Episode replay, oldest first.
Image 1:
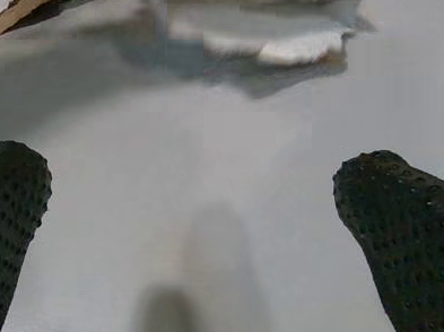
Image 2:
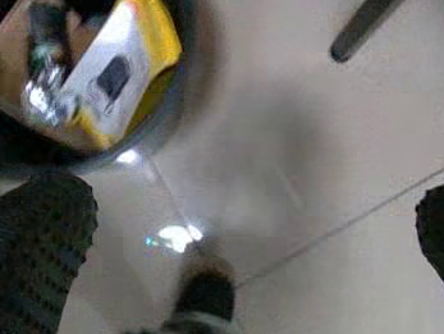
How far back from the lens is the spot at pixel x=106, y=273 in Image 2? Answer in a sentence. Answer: The camera is separated from the spot at pixel x=106, y=273 in Image 2 by 24.8 in.
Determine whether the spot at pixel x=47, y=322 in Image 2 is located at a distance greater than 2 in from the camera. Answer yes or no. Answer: yes
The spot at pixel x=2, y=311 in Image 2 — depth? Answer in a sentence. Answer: The spot at pixel x=2, y=311 in Image 2 sits 2.7 in from the camera.
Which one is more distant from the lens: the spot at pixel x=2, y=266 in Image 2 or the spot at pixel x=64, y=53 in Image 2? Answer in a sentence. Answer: Of the spot at pixel x=2, y=266 in Image 2 and the spot at pixel x=64, y=53 in Image 2, the more distant from the viewpoint is the spot at pixel x=64, y=53 in Image 2.
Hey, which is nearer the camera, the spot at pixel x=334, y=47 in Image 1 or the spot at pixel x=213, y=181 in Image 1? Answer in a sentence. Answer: Of the spot at pixel x=334, y=47 in Image 1 and the spot at pixel x=213, y=181 in Image 1, the camera is closer to the spot at pixel x=213, y=181 in Image 1.
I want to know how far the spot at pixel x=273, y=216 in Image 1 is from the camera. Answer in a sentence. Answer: The distance from the camera to the spot at pixel x=273, y=216 in Image 1 is 7.1 in.
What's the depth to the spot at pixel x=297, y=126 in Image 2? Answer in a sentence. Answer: The photo places the spot at pixel x=297, y=126 in Image 2 at a depth of 25.0 in.
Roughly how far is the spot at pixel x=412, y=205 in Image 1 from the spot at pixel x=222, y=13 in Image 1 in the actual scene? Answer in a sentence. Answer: The 3D distance between the spot at pixel x=412, y=205 in Image 1 and the spot at pixel x=222, y=13 in Image 1 comes to 7.3 in.
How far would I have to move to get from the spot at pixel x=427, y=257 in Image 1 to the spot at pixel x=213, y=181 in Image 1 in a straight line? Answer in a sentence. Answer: The 3D distance between the spot at pixel x=427, y=257 in Image 1 and the spot at pixel x=213, y=181 in Image 1 comes to 4.7 in.
